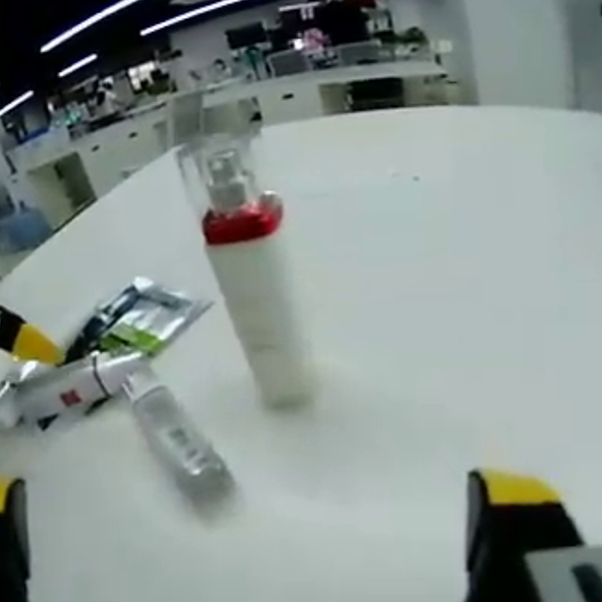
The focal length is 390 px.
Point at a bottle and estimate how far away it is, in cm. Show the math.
Position in the image: (239, 215)
Edge pixels: (218, 280), (288, 263)
Size in the image = √((288 − 218)² + (280 − 263)²) = 72 px
Real size ≈ 3.6 cm
Distance = focal length × real size / size in the image = 390 × 3.6 / 72 = 19.5 cm
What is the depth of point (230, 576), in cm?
16.1
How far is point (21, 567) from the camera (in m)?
0.07
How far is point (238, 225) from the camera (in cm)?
17.8
